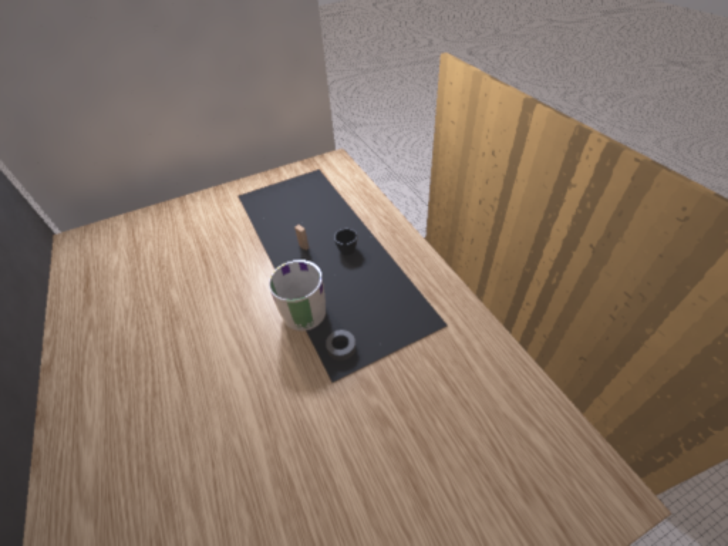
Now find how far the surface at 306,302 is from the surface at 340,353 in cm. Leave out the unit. 10.7
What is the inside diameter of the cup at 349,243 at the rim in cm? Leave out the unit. 4.8
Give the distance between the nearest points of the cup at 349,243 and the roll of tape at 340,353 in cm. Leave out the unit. 20.5
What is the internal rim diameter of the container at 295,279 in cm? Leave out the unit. 9.1
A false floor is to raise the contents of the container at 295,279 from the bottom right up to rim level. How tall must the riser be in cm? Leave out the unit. 9.2
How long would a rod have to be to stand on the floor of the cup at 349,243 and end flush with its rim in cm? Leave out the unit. 3.9
